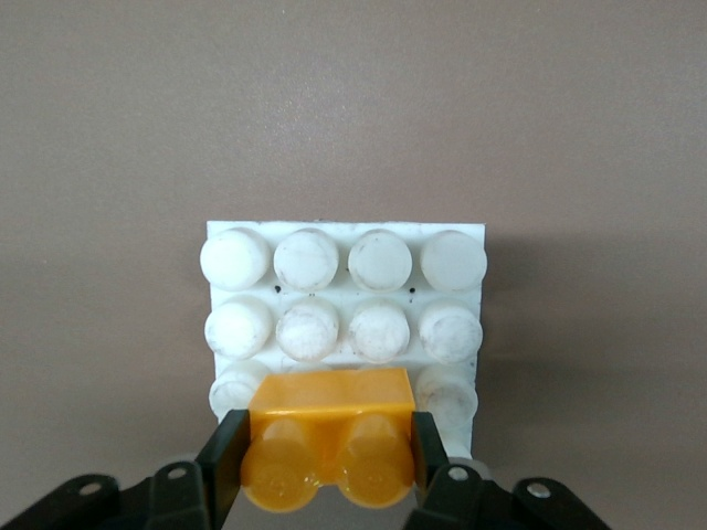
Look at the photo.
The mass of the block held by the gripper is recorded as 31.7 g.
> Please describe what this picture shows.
The picture shows a black gripper holding an orange studded block over a larger white studded block on a plain brownish-grey surface.
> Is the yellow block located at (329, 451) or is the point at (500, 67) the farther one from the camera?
Of the yellow block located at (329, 451) and the point at (500, 67), the one with the larger depth is the point at (500, 67).
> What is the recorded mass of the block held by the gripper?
31.7 g
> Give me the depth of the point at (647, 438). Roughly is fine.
Seen from the camera, the point at (647, 438) lies at a depth of 0.21 m.
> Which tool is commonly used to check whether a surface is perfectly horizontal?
A spirit level
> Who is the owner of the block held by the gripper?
The owner of the block cannot be determined from the photo.
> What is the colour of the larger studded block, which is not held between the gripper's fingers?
The larger studded block is white.
